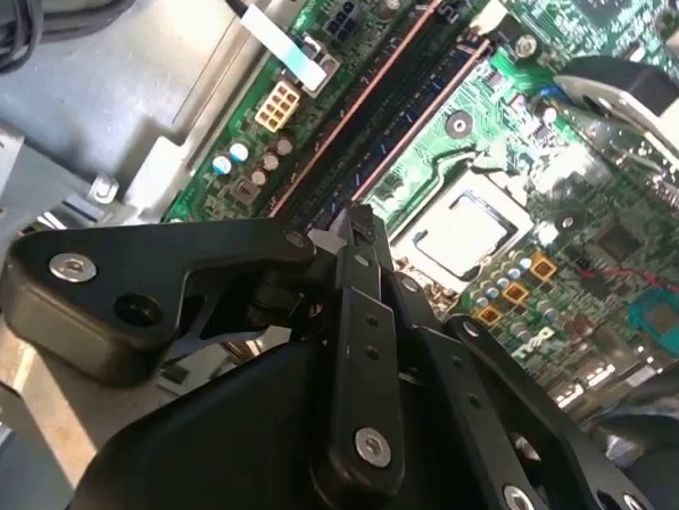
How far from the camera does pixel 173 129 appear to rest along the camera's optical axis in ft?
0.69

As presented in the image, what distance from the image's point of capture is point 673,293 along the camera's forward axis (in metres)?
0.23

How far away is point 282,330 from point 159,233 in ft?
0.14

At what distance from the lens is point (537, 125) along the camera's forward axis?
19.6cm

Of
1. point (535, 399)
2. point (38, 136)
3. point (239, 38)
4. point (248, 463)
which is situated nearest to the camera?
point (248, 463)

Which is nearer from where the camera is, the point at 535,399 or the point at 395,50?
the point at 535,399

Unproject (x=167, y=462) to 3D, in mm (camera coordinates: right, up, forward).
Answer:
(-21, -25, 55)

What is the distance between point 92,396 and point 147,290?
0.057ft

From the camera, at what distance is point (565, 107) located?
0.17 metres

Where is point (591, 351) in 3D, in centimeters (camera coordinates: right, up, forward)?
(14.6, -5.6, 25.9)

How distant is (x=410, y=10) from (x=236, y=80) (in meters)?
0.08

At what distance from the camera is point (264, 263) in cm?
10.1

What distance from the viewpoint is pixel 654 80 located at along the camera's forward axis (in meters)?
0.12

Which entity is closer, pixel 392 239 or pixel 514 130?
pixel 514 130

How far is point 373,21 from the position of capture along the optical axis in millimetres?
174

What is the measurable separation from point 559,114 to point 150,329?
0.623 feet

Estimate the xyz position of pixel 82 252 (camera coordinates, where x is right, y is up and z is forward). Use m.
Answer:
(-0.042, 0.000, 0.074)

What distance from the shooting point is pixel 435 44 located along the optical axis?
17.6 centimetres

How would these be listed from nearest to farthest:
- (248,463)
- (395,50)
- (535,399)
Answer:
1. (248,463)
2. (535,399)
3. (395,50)

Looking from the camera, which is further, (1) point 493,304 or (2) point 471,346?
(1) point 493,304

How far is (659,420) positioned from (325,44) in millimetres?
212

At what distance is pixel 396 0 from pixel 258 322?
0.419 feet

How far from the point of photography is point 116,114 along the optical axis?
20.9 centimetres
